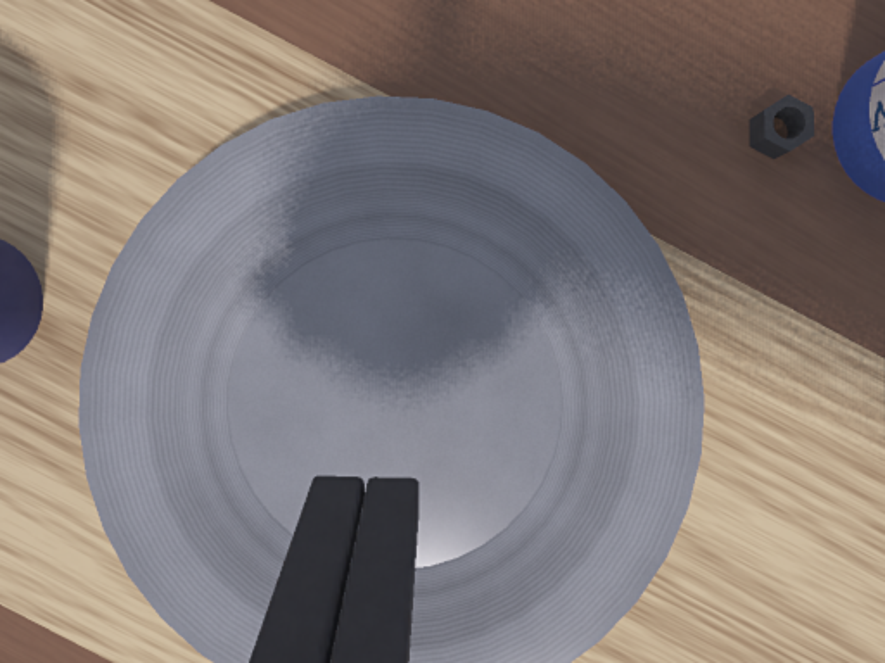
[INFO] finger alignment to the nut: Right by 13 cm and up by 8 cm
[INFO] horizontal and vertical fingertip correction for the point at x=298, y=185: Left by 3 cm and up by 6 cm
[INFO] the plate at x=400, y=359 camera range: 17 cm
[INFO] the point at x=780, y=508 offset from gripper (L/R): Right by 14 cm
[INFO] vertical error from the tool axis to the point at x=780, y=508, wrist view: Down by 4 cm
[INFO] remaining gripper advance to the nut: 9 cm
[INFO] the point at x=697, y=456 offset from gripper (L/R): Right by 10 cm
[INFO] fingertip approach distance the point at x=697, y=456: 3 cm
